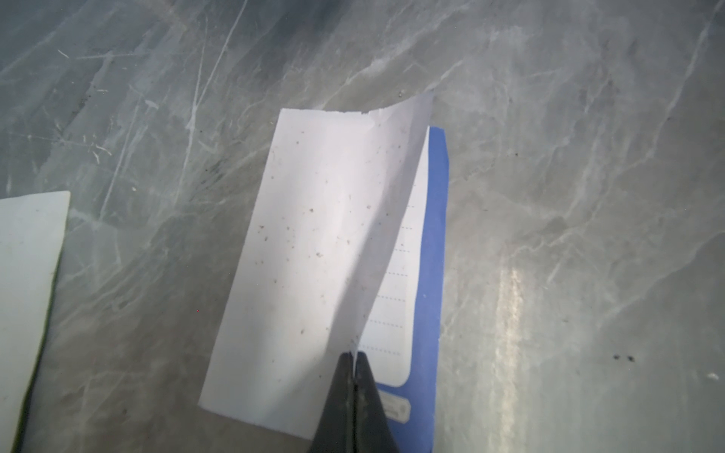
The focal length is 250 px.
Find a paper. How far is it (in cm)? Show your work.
Location: (336, 187)
Endpoints: (247, 232), (385, 271)
Span in the image = √((385 - 247)² + (271 - 232)²) = 143 px
Real span ≈ 6.5 cm
Depth = focal length · real span / span in the image = 250 · 6.5 / 143 = 11.4 cm
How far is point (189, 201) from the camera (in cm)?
12.4
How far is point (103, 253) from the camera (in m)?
0.120
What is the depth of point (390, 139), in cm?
12.3
